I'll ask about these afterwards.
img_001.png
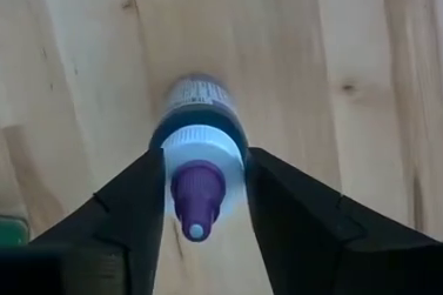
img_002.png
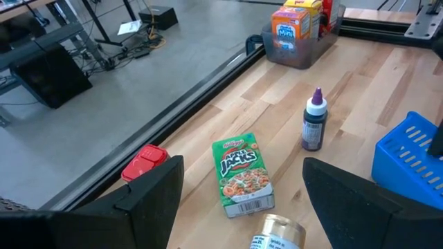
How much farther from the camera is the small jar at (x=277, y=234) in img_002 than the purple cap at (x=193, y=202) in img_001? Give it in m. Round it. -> 0.15m
